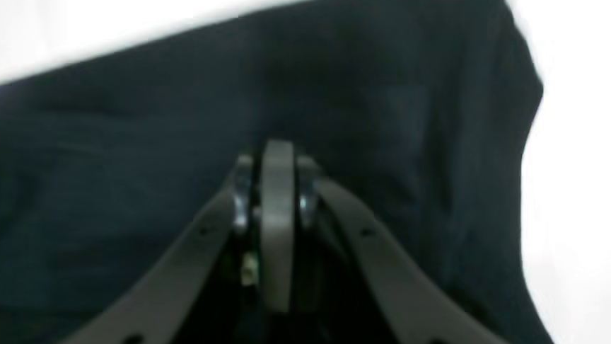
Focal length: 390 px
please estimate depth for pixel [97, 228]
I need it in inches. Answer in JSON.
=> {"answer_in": 7}
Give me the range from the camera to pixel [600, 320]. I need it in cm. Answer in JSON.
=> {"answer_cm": 16}
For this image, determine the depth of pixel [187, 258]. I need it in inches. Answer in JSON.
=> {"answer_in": 3}
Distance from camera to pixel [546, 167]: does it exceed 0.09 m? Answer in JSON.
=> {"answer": true}
